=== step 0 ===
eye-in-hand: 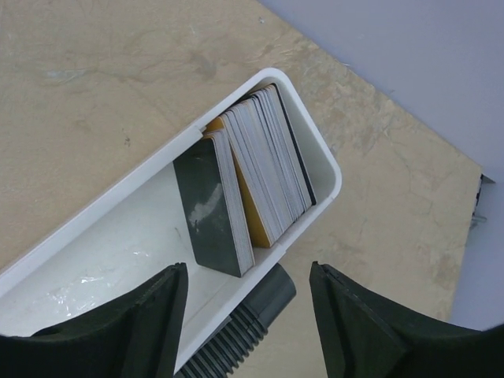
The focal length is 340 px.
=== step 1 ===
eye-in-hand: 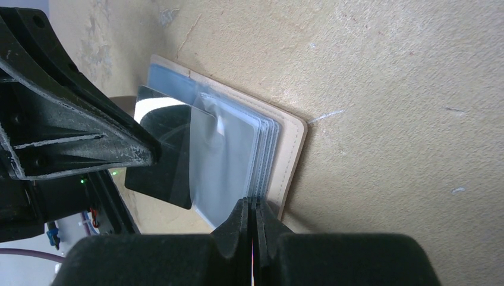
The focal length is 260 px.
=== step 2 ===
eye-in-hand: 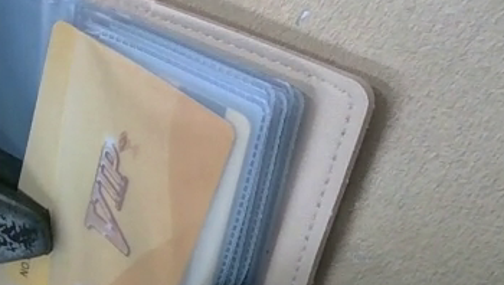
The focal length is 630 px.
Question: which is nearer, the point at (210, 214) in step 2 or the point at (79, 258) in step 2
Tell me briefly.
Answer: Should be the point at (210, 214) in step 2.

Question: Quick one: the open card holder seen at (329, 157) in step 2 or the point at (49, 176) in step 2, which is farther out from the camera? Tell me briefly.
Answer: The more distant is the point at (49, 176) in step 2.

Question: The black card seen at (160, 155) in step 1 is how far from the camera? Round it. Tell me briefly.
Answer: It's 0.18 meters away.

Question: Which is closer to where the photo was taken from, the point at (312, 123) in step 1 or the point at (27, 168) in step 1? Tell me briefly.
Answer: Looks like the point at (312, 123) in step 1.

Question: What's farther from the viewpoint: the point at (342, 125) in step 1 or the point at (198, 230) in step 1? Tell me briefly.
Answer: Probably the point at (198, 230) in step 1.

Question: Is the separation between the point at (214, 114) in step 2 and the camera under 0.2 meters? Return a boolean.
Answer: true

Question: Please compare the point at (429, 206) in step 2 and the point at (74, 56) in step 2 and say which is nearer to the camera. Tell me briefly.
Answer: The point at (429, 206) in step 2 sits closer.

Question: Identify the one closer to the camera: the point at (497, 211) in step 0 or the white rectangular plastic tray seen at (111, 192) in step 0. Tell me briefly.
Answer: Pretty sure it's the white rectangular plastic tray seen at (111, 192) in step 0.

